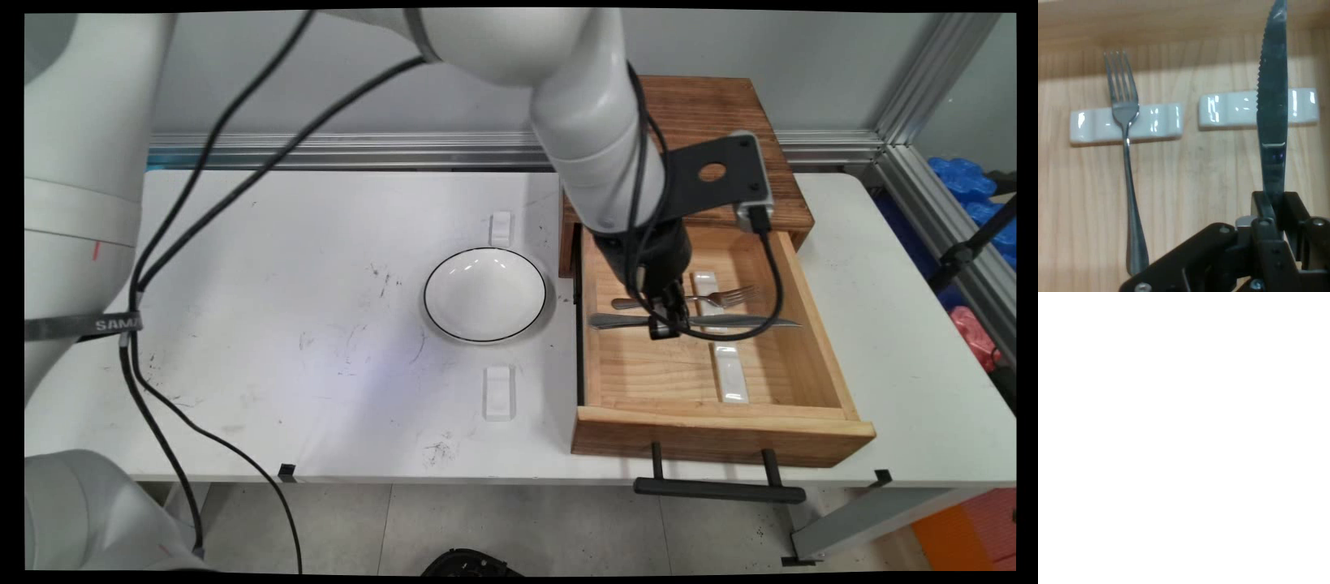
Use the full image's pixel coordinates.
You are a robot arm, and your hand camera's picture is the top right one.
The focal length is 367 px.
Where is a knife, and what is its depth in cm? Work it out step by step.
Location: (1272, 104)
Edges: (1257, 106), (1287, 106)
Size in pixels = 1287 − 1257 = 30 px
True size ≈ 1.4 cm
Depth = focal length × true size / size in pixels = 367 × 1.4 / 30 = 17.1 cm
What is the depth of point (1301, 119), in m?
0.334
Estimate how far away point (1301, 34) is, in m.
0.355
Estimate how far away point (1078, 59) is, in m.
0.374
